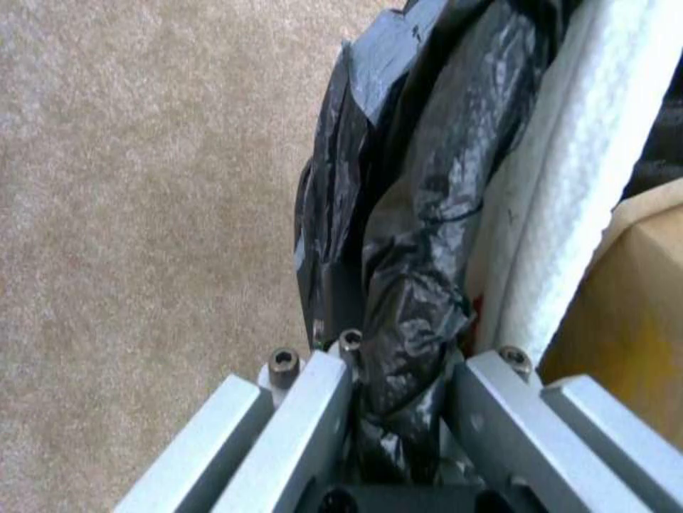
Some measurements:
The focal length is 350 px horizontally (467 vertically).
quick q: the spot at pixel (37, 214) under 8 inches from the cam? no
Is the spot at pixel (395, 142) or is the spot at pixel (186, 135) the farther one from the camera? the spot at pixel (186, 135)
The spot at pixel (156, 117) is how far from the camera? 15.2 inches
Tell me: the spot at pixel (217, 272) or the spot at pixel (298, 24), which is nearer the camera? the spot at pixel (217, 272)
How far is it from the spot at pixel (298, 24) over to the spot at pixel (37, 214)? 14.2 inches
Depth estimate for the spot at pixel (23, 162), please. 12.8 inches
